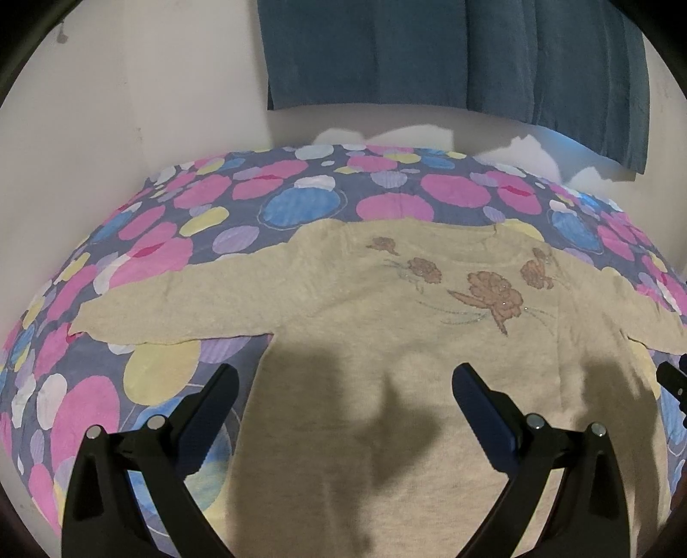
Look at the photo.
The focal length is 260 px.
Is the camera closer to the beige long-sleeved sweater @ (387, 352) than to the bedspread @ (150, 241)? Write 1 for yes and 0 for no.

1

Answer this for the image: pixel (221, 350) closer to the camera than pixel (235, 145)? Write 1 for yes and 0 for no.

1

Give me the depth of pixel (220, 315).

26.0 centimetres

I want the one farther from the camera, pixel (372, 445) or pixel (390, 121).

pixel (390, 121)

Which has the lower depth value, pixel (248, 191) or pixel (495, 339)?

pixel (495, 339)

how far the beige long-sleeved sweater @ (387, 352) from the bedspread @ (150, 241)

46.5 centimetres

